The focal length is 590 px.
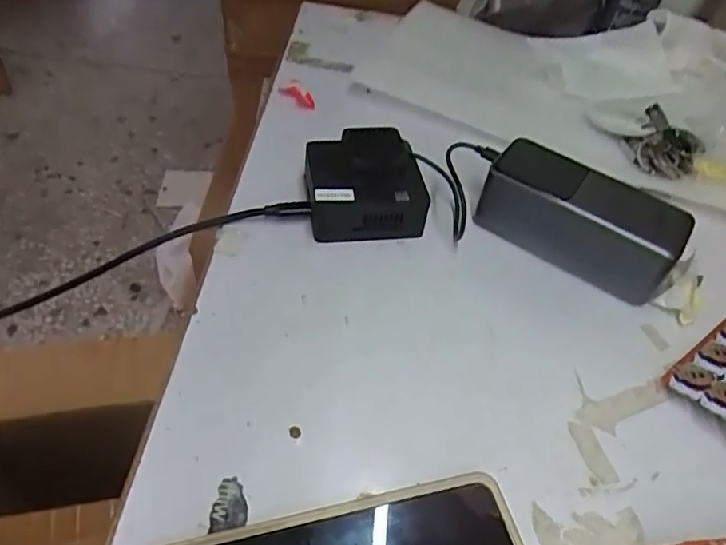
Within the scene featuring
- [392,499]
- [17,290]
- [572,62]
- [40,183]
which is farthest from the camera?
[40,183]

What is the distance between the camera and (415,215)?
40.1cm

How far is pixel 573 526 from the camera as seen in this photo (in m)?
0.290

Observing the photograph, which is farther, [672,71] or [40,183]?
[40,183]

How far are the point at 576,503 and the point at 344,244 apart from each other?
0.209m

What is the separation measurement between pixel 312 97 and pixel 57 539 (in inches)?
20.17

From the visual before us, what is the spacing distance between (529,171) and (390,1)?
0.429m

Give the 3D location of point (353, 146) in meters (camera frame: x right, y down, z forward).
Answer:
(-0.007, -0.089, 0.414)

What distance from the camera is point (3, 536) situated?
1.949ft

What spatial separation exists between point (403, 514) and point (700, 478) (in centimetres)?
16.8

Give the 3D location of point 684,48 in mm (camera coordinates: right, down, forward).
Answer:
(331, -230, 603)

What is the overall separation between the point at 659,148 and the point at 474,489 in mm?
345

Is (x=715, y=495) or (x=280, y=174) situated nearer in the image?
(x=715, y=495)

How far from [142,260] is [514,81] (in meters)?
1.089

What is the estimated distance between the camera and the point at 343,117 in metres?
0.519

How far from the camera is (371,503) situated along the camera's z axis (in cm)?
27.3

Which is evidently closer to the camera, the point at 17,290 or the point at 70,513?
the point at 70,513

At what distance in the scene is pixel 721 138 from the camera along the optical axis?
1.623 ft

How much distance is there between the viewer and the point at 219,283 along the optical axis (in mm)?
369

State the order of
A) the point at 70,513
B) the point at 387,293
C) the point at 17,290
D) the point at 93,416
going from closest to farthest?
the point at 387,293 → the point at 70,513 → the point at 93,416 → the point at 17,290

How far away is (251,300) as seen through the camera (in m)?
0.369

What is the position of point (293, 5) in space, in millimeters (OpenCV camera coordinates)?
(-85, -327, 717)

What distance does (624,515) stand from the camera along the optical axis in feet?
0.976
